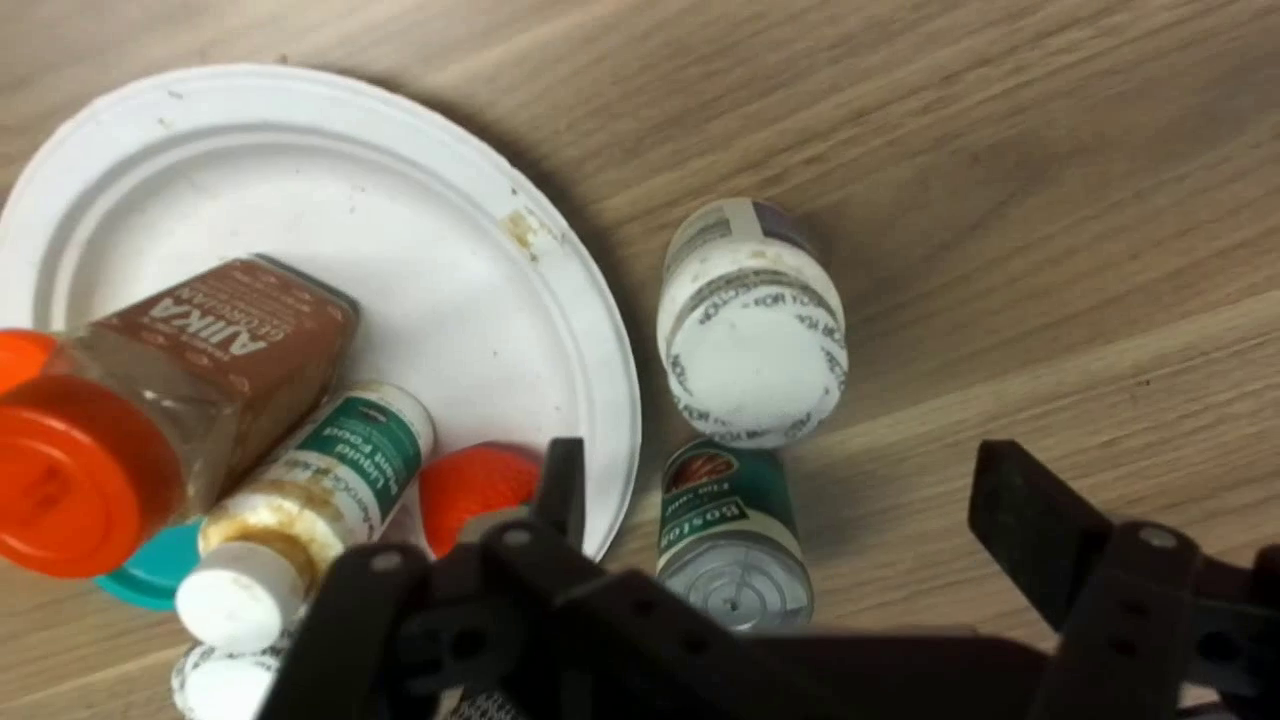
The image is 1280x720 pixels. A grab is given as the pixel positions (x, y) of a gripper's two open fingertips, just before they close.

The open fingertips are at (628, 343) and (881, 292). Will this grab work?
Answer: Yes

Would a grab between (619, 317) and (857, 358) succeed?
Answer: Yes

